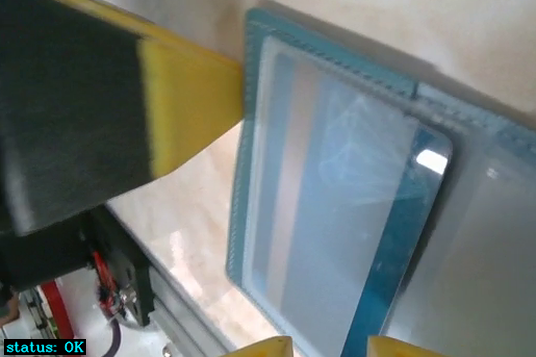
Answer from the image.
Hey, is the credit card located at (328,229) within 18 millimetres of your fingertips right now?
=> no
